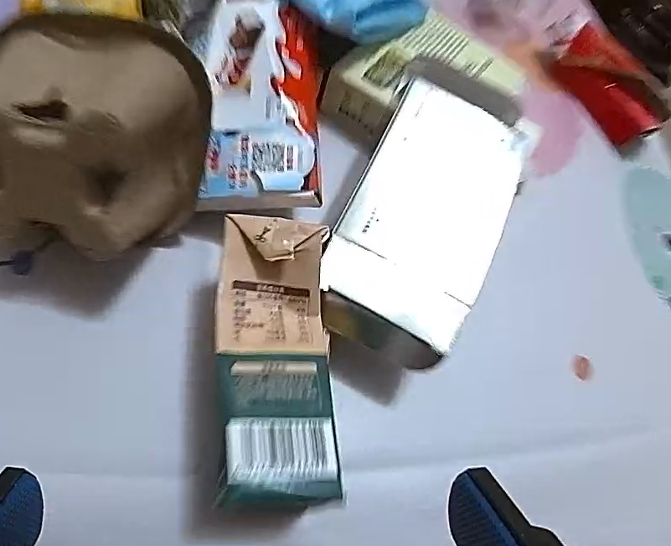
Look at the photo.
Which is farther away in this picture, point <310, 486> or point <268, 294>? Answer in a sentence. Answer: Of point <310, 486> and point <268, 294>, the one sitting further away is point <268, 294>.
checking depth order, point <665, 197> or point <115, 543> nearer the camera? Answer in a sentence. Answer: Comparing how far point <665, 197> and point <115, 543> are from the camera, the nearer is point <115, 543>.
Guess how far point <547, 387> is from the lens. Answer in a sentence. Answer: From where the picture was taken, point <547, 387> is about 26.3 cm away.
Depth of point <443, 272> from the viewer? Answer in a sentence. Answer: By my estimate, point <443, 272> is 21.4 cm from the camera.
What's the depth of point <654, 158> in this frame? Answer in a sentence. Answer: Point <654, 158> lies at roughly 35.9 cm from the camera.
